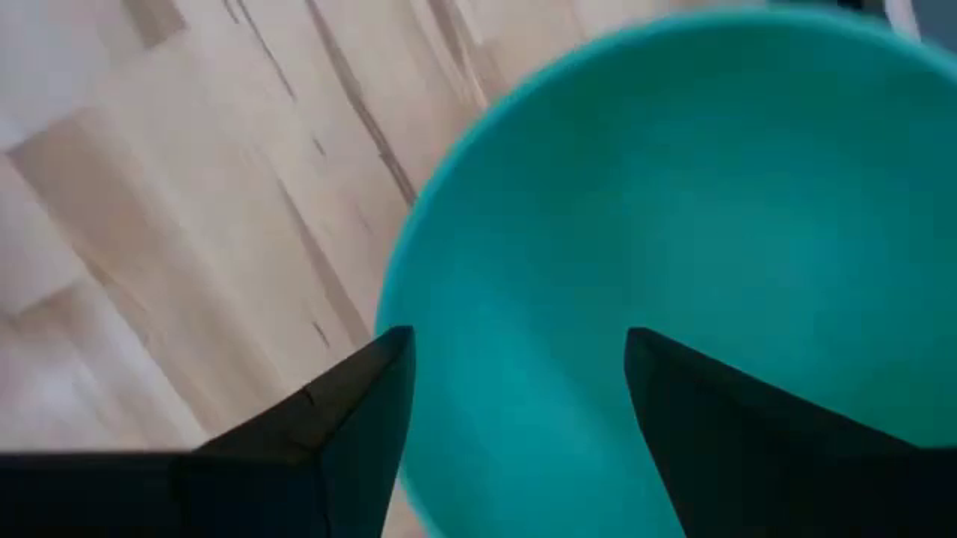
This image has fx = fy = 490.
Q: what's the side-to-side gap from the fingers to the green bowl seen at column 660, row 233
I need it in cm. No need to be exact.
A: It comes to 6 centimeters right.
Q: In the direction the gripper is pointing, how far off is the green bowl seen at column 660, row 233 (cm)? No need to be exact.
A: 8 centimeters.
